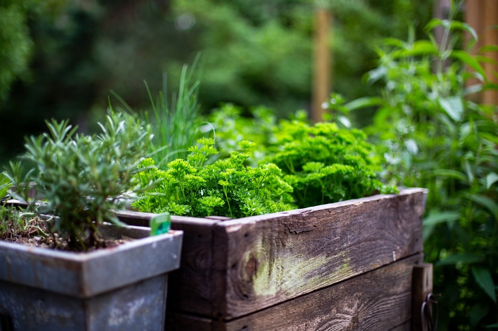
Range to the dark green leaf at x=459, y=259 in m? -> 1.8
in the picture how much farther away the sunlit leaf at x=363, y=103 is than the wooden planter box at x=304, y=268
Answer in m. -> 0.8
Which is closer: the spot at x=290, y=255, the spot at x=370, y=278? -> spot at x=290, y=255
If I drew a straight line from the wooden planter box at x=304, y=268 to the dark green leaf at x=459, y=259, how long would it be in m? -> 0.6
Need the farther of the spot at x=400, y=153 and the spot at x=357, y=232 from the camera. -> spot at x=400, y=153
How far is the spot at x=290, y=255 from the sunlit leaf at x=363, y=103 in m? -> 0.9
